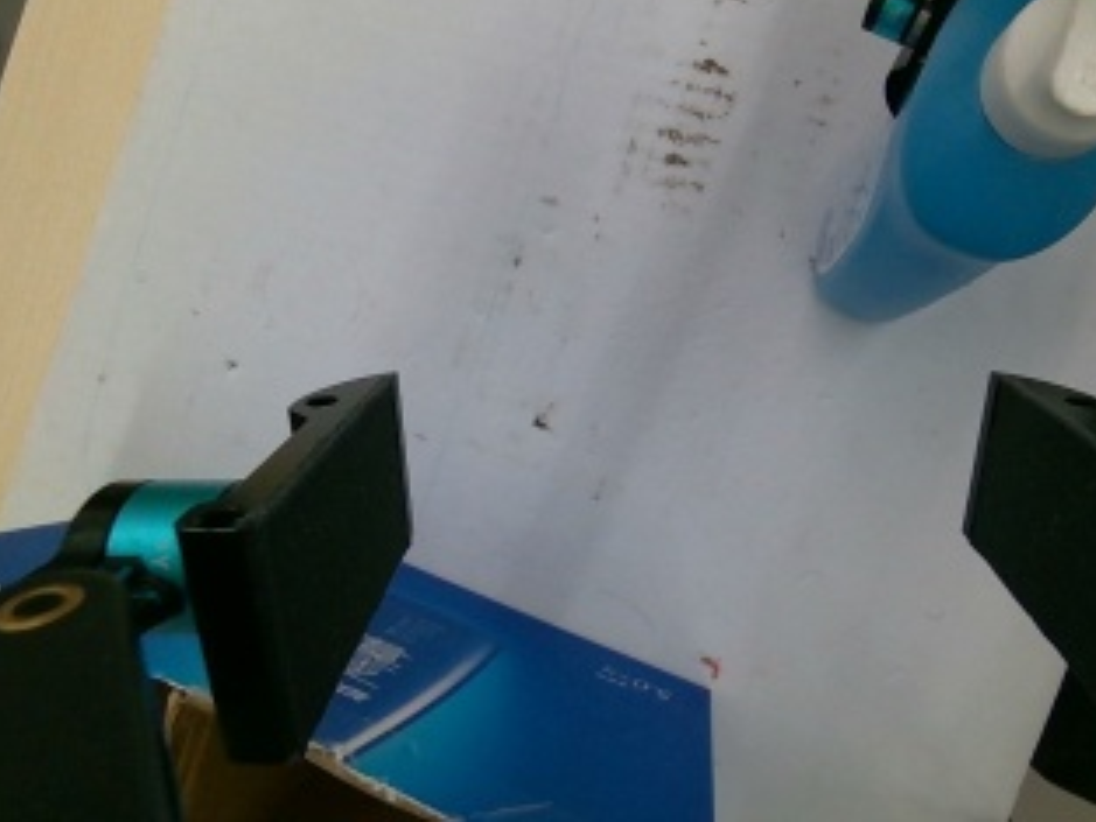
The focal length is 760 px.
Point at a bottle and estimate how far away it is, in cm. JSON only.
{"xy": [1034, 99], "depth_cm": 15.6}
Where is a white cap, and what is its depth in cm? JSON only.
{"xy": [1080, 61], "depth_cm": 14.7}
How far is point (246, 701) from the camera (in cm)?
7.2
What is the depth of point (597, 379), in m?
0.349
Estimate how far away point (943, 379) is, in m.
0.336
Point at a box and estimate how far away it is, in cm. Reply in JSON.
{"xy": [495, 722], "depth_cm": 24.2}
